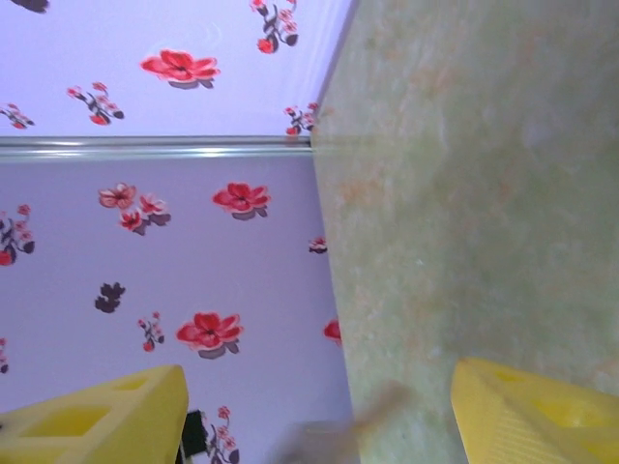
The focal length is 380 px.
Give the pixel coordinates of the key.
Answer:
[334,443]

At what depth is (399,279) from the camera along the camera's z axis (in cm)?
42.2

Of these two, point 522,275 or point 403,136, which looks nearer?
point 522,275

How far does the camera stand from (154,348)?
0.670m

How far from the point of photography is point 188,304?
2.313 feet

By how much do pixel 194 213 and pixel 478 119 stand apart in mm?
603

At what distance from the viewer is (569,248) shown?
0.215 metres

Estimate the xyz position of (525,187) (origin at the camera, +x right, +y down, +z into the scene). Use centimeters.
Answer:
(13.9, -3.0, 24.3)

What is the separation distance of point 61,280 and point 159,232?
187 mm

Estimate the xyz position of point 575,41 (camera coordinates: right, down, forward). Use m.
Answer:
(0.144, -0.105, 0.203)

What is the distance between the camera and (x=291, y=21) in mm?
546

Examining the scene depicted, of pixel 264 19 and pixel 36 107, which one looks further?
pixel 36 107

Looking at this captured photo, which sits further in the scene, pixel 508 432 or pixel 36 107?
pixel 36 107

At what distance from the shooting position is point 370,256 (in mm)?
496

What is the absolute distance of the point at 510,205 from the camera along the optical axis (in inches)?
10.11

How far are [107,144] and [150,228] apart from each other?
19.0 centimetres

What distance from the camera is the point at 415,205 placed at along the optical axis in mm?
379

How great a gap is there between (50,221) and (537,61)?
79.0 cm
